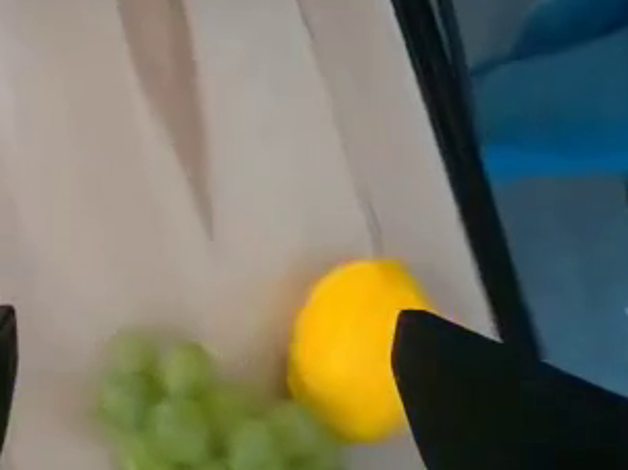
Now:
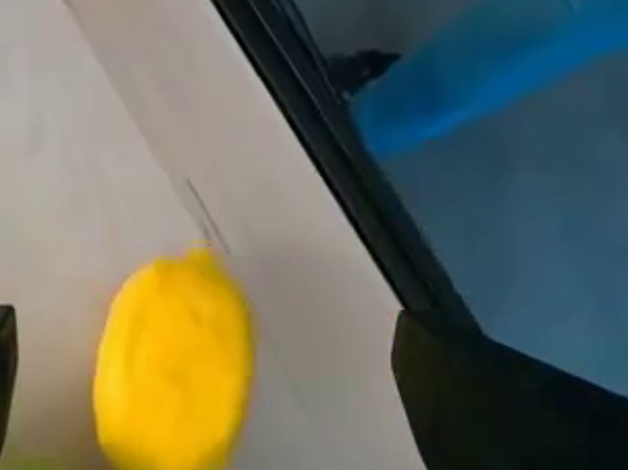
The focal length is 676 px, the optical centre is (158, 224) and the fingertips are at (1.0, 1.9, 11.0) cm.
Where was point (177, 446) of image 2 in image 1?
[373, 405]
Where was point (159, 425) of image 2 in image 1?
[367, 388]
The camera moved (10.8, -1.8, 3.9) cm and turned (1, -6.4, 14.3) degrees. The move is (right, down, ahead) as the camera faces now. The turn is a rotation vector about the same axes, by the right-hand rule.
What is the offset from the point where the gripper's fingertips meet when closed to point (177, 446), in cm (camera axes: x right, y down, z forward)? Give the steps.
Match in image 1: (373, 405)
Lens distortion: small
Corrected for the turn = (373, 405) rotated by (-1, 6.4, -14.3) degrees = (502, 355)
Disparity in x = 502 - 177 = 325 px
Pixels from centre = 502 - 158 = 344 px
Depth = (focal length × move right - pixels from centre × move ahead) / disparity = (676 × 10.8 - 344 × 3.9) / 325 = (7300.8 - 1341.6) / 325 = 5959.2 / 325 = 18.3 cm
Right of the camera = (x - centre x) × depth / focal length = (177 - 158) × 18.3 / 676 = 0.5 cm
Down from the camera = (y - centre y) × depth / focal length = (446 - 224) × 18.3 / 676 = 6.0 cm
Offset = (right, down, depth) - fingertips = (0.5, 6.0, 18.3) - (1.0, 1.9, 11.0) = (-0.5, 4.1, 7.3) cm
Would the fingertips close on that exact spot? no
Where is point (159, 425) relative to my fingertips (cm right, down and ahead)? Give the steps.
Match in image 1: (367, 388)
Lens distortion: small
Corrected for the turn = (367, 388) rotated by (-1, 6.4, -14.3) degrees = (491, 339)
Disparity in x = 491 - 159 = 332 px
Pixels from centre = 491 - 158 = 333 px
Depth = (focal length × move right - pixels from centre × move ahead) / disparity = (676 × 10.8 - 333 × 3.9) / 332 = (7300.8 - 1298.7) / 332 = 6002.1 / 332 = 18.1 cm
Right of the camera = (x - centre x) × depth / focal length = (159 - 158) × 18.1 / 676 = 0.0 cm
Down from the camera = (y - centre y) × depth / focal length = (425 - 224) × 18.1 / 676 = 5.4 cm
Offset = (right, down, depth) - fingertips = (0.0, 5.4, 18.1) - (1.0, 1.9, 11.0) = (-1.0, 3.5, 7.1) cm
Would the fingertips close on that exact spot? no
